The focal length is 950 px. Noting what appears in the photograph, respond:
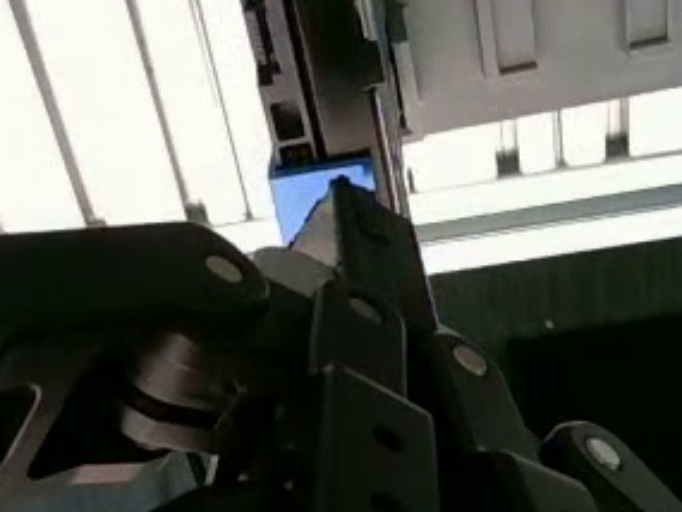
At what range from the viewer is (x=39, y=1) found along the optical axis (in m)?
0.319

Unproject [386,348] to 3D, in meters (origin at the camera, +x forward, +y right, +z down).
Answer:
(0.114, 0.005, 0.011)

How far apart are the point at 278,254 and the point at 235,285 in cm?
2.9

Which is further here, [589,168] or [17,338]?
[589,168]

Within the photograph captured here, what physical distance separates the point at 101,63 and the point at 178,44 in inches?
1.10

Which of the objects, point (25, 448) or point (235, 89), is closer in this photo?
point (25, 448)

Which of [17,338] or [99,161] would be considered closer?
[17,338]

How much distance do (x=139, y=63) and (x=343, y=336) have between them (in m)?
0.243

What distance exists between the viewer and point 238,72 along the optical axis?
332 mm

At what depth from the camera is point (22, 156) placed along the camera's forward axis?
1.131 feet

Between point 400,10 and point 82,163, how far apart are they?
12.8 cm

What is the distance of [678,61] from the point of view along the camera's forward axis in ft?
1.057

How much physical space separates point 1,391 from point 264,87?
0.104 m

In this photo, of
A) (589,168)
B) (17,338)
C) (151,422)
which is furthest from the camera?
(589,168)

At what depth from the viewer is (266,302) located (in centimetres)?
11.2

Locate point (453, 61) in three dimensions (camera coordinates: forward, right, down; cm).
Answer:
(32.3, 3.7, -6.5)

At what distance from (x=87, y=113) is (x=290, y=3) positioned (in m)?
0.184

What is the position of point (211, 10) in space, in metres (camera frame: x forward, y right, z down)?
(0.322, -0.044, -0.082)

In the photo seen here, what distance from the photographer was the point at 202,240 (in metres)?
0.114

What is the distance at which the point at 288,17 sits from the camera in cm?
17.3

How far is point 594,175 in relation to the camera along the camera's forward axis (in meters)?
0.353

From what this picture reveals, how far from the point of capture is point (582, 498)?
0.100 metres

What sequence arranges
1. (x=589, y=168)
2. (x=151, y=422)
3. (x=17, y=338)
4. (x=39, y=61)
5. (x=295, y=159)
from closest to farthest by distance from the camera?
(x=17, y=338) < (x=151, y=422) < (x=295, y=159) < (x=39, y=61) < (x=589, y=168)
